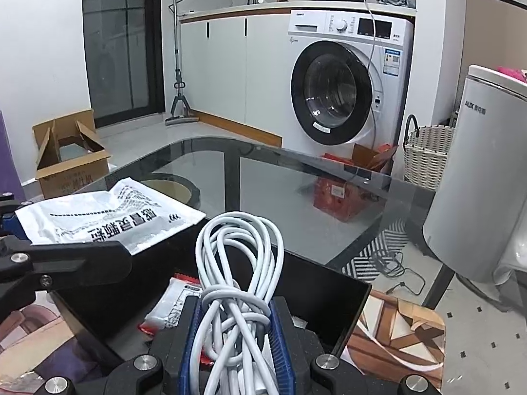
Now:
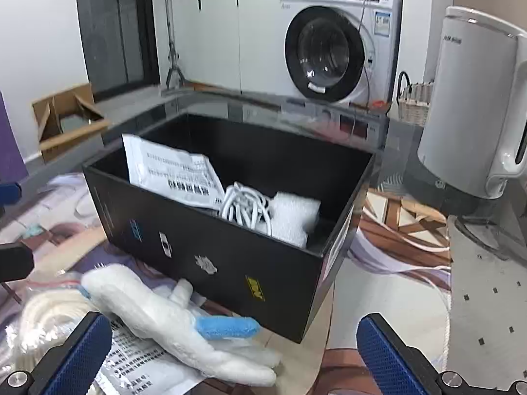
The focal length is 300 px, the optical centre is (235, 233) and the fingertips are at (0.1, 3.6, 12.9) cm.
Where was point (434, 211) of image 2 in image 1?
[433, 314]
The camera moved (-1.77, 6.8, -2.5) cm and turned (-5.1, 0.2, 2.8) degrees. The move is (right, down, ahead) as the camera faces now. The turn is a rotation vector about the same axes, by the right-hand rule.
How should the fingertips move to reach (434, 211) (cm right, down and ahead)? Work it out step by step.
In image 1: (433, 314)
Lens distortion: too large to triangulate
Estimated depth ≈ 25.8 cm
Right of the camera ≈ 20.4 cm
Down from the camera ≈ -2.3 cm
From the fingertips = (right, down, depth) − fingertips = (20.4, -2.3, 25.8) − (0.1, 3.6, 12.9) = (20.3, -5.9, 12.9) cm
Is that point where the fingertips would close? no
